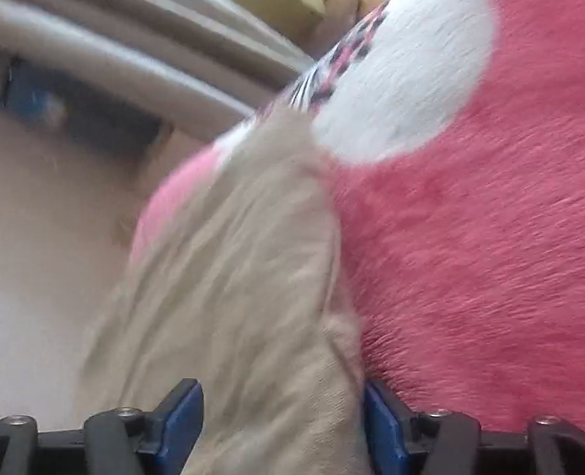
Q: closest to cam between the spot at pixel x=562, y=5 and the spot at pixel x=106, y=69?
A: the spot at pixel x=562, y=5
Q: Okay, the spot at pixel x=556, y=449 versus the spot at pixel x=579, y=21: which one's closer to the camera?
A: the spot at pixel x=556, y=449
Q: So how far away from us is the spot at pixel x=545, y=4 in this picture?
A: 13.5 cm
